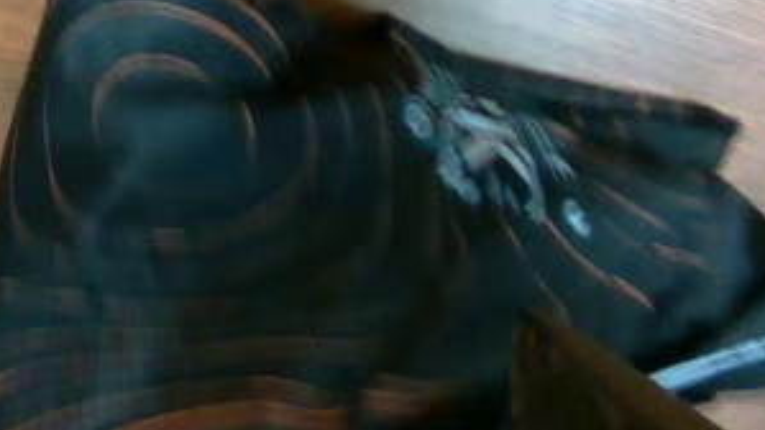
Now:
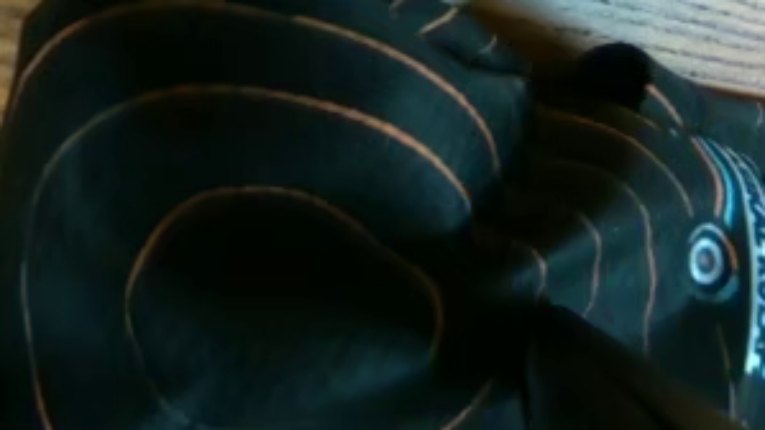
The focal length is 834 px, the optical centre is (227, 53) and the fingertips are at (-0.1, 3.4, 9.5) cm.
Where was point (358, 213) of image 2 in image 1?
[211, 73]
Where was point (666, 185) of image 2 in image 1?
[389, 76]
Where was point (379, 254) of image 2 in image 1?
[220, 95]
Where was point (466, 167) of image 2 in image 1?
[268, 56]
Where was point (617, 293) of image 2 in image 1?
[357, 127]
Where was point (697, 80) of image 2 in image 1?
[467, 50]
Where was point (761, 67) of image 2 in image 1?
[512, 46]
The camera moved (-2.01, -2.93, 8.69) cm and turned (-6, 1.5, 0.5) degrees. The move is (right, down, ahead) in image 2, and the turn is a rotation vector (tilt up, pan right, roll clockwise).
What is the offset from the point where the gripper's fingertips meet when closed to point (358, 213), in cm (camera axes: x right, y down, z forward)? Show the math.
Same point in image 1: (211, 73)
Lens distortion: small
With the camera's turn undone = (211, 73) rotated by (6, -1.5, -0.5) degrees = (189, -14)
Shift in y = -14 - 213 = -227 px
Pixels from centre = -14 - 53 = -67 px
Depth = (focal length * move down - pixels from centre * move ahead) / shift = (834 * (-2.93) - (-67) * 8.69) / (-227) = (-2443.62 - (-582.23)) / (-227) = -1861.39 / (-227) = 8.2 cm
Right of the camera = (x - centre x) * depth / focal length = (358 - 227) * 8.2 / 834 = 1.3 cm
Down from the camera = (y - centre y) * depth / focal length = (213 - 53) * 8.2 / 834 = 1.6 cm
From the fingertips = (right, down, depth) - fingertips = (1.3, 1.6, 8.2) - (-0.1, 3.4, 9.5) = (1.4, -1.8, -1.3) cm
Between the fingers? no
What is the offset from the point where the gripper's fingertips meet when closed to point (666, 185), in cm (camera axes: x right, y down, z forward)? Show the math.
Same point in image 1: (389, 76)
Lens distortion: small
With the camera's turn undone = (389, 76) rotated by (6, -1.5, -0.5) degrees = (367, -13)
Shift in x = 367 - 666 = -299 px
Pixels from centre = 367 - 227 = 140 px
Depth = (focal length * move right - pixels from centre * move ahead) / shift = (834 * (-2.01) - 140 * 8.69) / (-299) = (-1676.34 - 1216.6) / (-299) = -2892.94 / (-299) = 9.7 cm
Right of the camera = (x - centre x) * depth / focal length = (666 - 227) * 9.7 / 834 = 5.1 cm
Down from the camera = (y - centre y) * depth / focal length = (185 - 53) * 9.7 / 834 = 1.5 cm
From the fingertips = (right, down, depth) - fingertips = (5.1, 1.5, 9.7) - (-0.1, 3.4, 9.5) = (5.2, -1.9, 0.2) cm
Between the fingers? no
